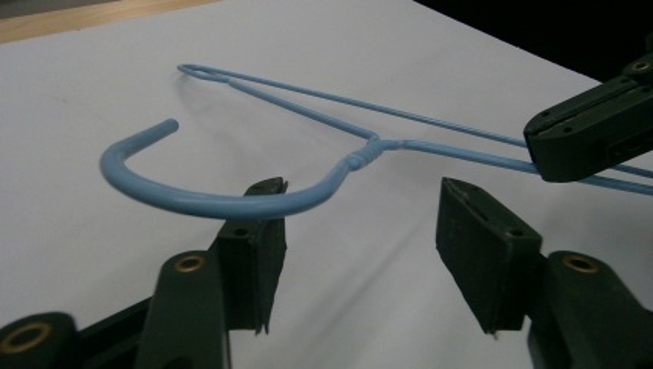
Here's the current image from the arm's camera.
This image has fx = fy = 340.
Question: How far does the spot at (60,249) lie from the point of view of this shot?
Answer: 16.2cm

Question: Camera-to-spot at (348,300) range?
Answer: 16.6cm

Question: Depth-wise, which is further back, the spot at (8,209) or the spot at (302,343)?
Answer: the spot at (8,209)

